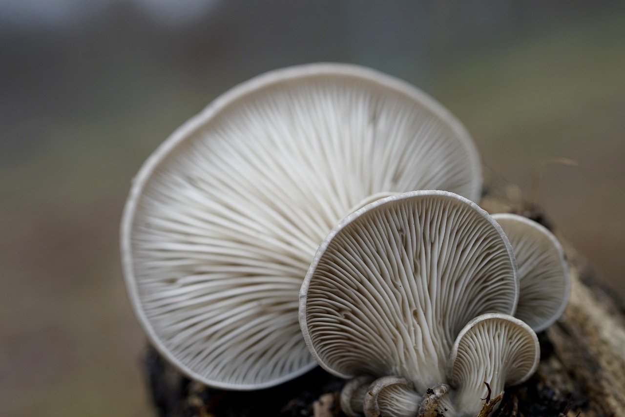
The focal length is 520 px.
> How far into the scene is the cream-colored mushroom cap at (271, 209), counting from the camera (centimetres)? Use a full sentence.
The distance from the camera to the cream-colored mushroom cap at (271, 209) is 10.6 cm.
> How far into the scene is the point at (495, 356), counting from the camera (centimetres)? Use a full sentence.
The distance from the camera to the point at (495, 356) is 8.5 cm.
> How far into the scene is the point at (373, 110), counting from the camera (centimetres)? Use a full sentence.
The distance from the camera to the point at (373, 110) is 11.7 cm.
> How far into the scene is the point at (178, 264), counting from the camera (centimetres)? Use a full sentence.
The distance from the camera to the point at (178, 264) is 11.1 cm.
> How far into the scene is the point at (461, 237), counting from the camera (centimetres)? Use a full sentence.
The distance from the camera to the point at (461, 237) is 8.4 cm.
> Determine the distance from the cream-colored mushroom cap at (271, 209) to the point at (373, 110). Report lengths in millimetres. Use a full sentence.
A string stretched from the cream-colored mushroom cap at (271, 209) to the point at (373, 110) would measure 33 mm.
